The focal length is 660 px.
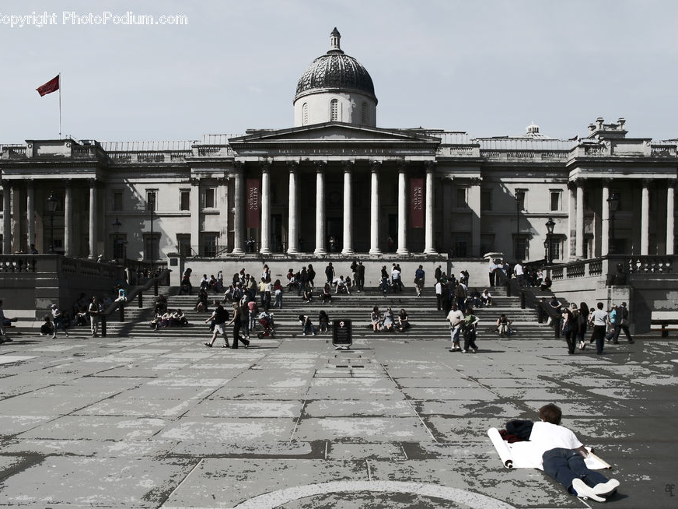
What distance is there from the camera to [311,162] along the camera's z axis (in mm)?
53505

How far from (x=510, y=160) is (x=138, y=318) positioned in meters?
39.1

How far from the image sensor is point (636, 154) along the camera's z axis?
2309 inches

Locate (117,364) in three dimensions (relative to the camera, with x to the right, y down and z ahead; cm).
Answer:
(-604, 301, 1817)

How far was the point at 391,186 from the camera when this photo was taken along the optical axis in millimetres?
58021

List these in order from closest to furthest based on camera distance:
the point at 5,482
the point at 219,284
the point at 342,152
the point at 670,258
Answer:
the point at 5,482, the point at 670,258, the point at 219,284, the point at 342,152

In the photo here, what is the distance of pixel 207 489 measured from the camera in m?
6.77

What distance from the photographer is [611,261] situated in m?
31.8

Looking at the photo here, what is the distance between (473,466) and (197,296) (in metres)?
34.2

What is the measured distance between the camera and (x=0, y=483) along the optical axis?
6.89 meters

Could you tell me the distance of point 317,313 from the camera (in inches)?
1373

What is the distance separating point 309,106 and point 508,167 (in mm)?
19196

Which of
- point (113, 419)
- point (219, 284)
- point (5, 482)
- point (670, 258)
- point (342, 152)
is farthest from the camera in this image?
point (342, 152)

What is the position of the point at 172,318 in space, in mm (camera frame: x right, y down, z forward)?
(-7682, 2968, 30768)

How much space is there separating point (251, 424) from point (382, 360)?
32.7 feet

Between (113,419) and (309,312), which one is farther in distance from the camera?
(309,312)

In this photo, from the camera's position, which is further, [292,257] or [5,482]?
[292,257]

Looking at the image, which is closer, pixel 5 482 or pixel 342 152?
pixel 5 482

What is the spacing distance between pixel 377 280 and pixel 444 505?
1696 inches

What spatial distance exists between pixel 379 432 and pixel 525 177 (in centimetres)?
5512

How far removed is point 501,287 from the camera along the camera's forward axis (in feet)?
141

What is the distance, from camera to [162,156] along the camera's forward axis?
206ft

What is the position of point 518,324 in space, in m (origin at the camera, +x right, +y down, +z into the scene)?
(8.58, 3.32, 31.67)
